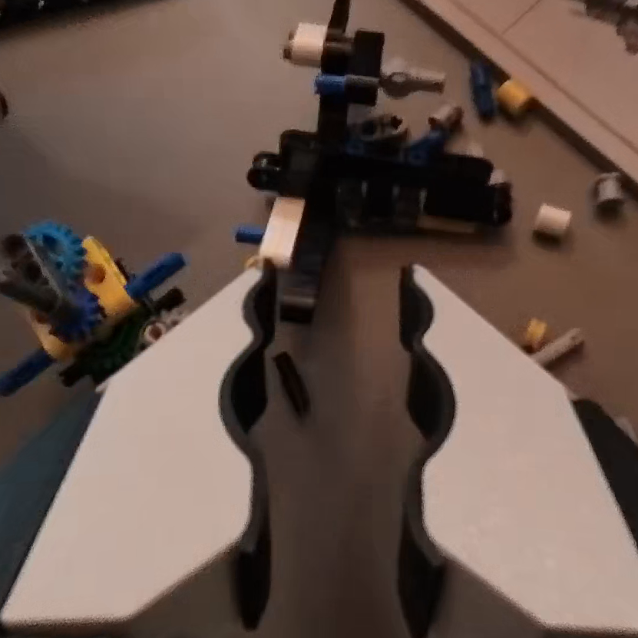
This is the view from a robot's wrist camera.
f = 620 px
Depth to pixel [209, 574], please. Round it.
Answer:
7 centimeters
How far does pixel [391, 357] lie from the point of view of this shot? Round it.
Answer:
17 centimeters
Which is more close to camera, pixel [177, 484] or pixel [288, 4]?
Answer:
pixel [177, 484]
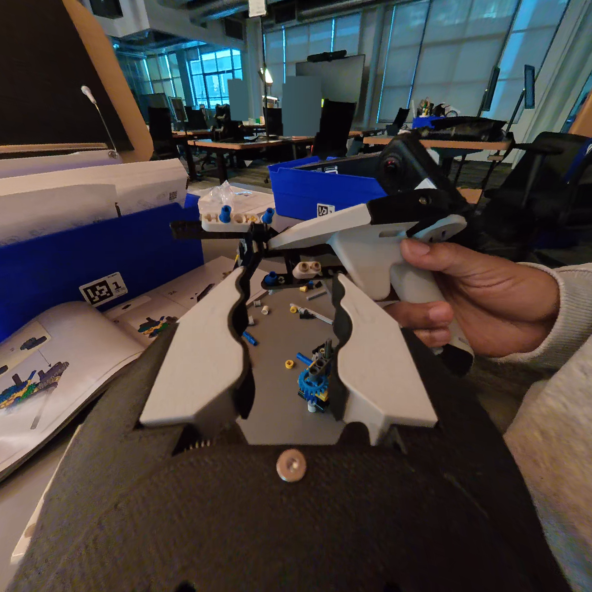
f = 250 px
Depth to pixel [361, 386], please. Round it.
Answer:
7 centimeters
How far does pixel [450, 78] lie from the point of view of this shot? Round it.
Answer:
489 centimeters
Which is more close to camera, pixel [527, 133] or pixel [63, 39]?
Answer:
pixel [63, 39]
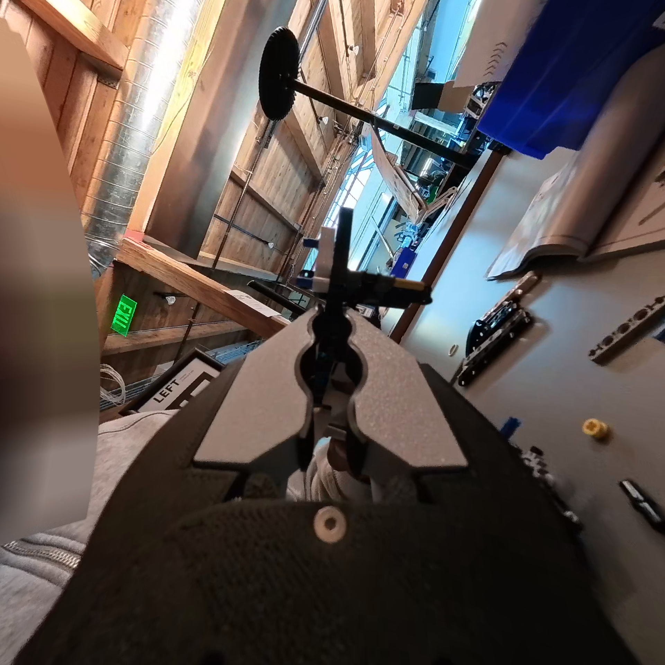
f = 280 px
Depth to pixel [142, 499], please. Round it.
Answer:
6 centimeters
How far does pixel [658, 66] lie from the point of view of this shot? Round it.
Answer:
16 centimeters
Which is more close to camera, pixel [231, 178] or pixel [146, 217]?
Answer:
pixel [146, 217]
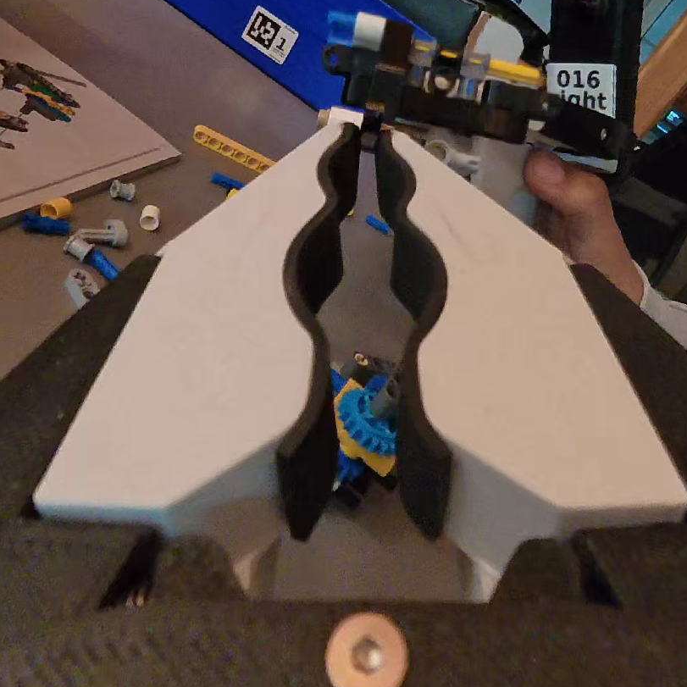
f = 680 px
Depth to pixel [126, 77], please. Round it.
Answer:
36 centimeters
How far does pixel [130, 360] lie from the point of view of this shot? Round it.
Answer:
8 centimeters
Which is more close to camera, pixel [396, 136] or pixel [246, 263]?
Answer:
pixel [246, 263]
